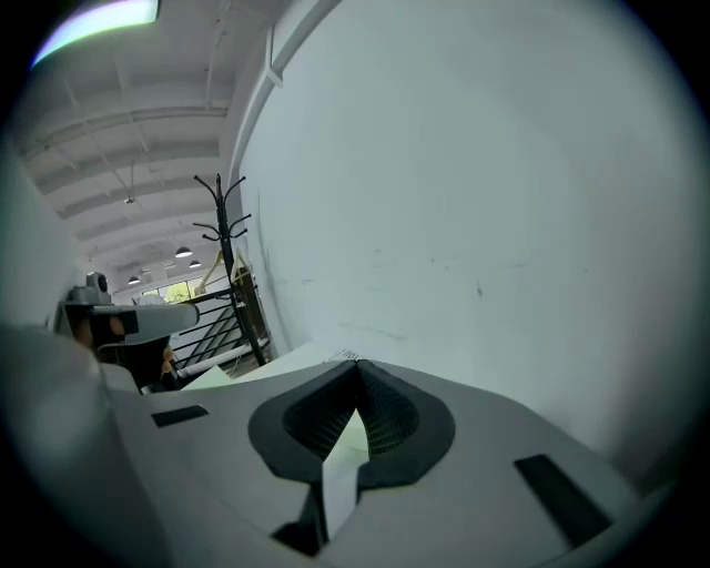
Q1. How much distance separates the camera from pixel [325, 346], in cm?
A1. 68.0 cm

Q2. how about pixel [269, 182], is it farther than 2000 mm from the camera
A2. No

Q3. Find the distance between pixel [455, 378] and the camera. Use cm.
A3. 30.4 cm

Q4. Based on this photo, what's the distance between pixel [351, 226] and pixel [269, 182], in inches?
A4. 26.4 in

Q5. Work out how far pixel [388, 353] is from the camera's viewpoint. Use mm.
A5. 429 mm

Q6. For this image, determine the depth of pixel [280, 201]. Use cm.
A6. 69.5 cm

